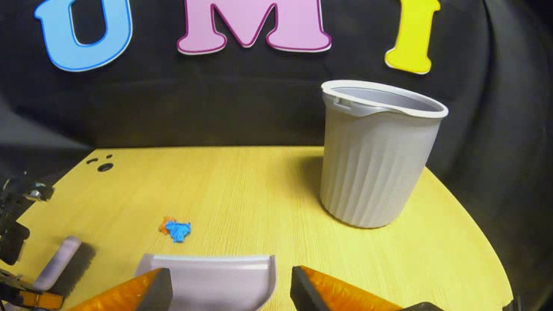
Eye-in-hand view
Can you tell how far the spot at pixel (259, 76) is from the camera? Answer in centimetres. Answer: approximately 55.3 centimetres
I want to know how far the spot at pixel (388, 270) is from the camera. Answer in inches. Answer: approximately 12.6 inches
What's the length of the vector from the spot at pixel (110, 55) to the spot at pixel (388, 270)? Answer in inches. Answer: approximately 31.2 inches
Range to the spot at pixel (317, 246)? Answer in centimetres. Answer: approximately 37.2 centimetres
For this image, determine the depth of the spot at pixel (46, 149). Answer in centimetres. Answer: approximately 52.5 centimetres
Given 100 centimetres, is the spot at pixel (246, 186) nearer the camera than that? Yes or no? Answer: yes
